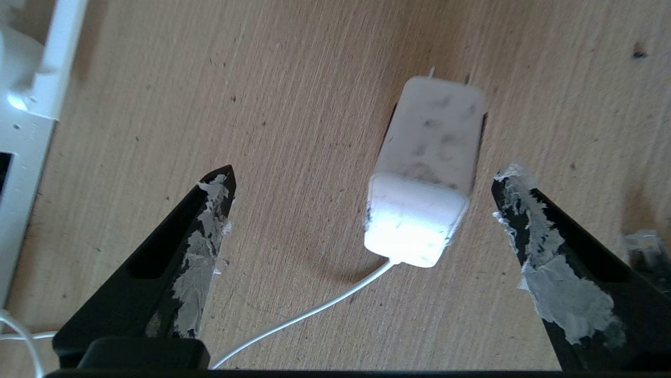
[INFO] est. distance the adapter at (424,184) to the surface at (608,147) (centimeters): 10.9
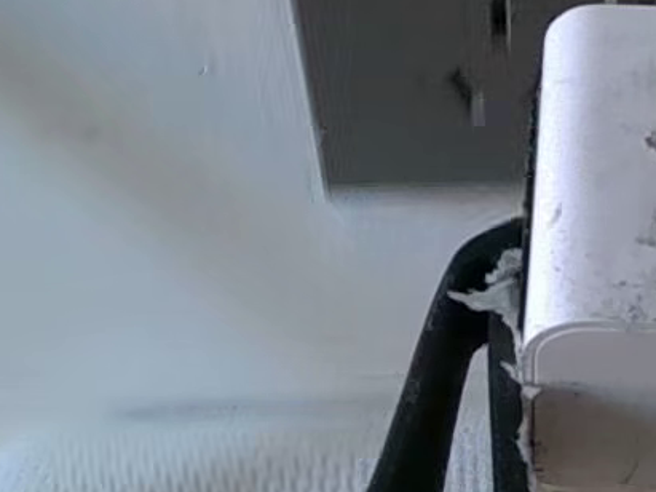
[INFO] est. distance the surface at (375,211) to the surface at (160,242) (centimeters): 4.7
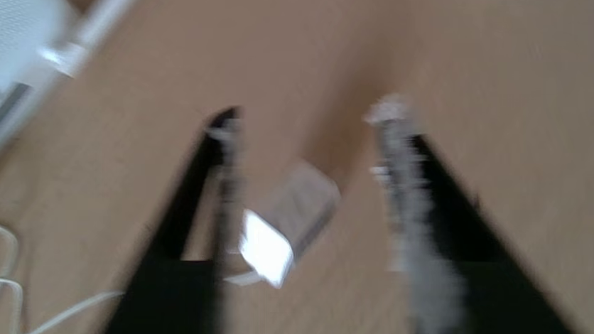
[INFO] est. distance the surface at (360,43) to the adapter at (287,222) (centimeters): 14.5
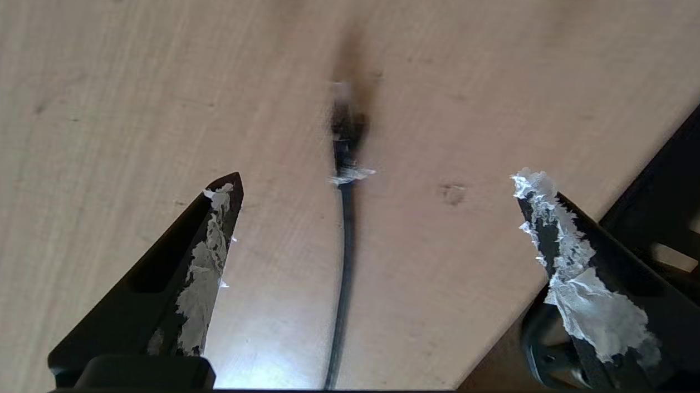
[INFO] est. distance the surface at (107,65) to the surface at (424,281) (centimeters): 17.6
